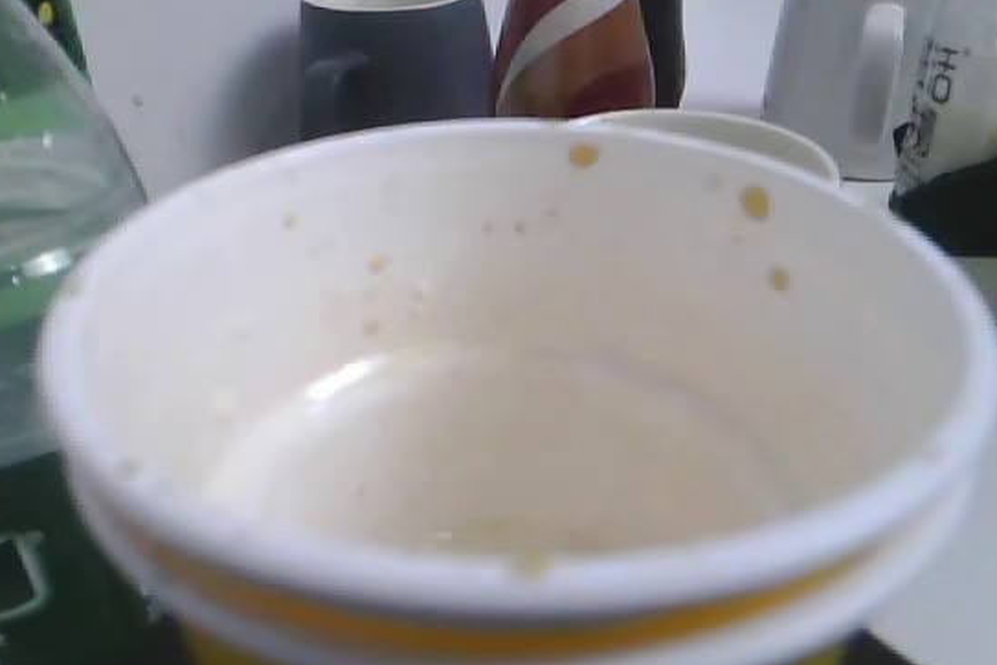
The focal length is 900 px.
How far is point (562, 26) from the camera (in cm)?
29.0
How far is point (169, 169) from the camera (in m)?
0.420
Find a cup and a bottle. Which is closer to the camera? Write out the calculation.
Cup: pixel (397, 50), depth ≈ 36.8 cm
Bottle: pixel (573, 52), depth ≈ 29.3 cm
Depths: 29.3 < 36.8
Closer to the camera: bottle
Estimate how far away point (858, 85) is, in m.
0.379
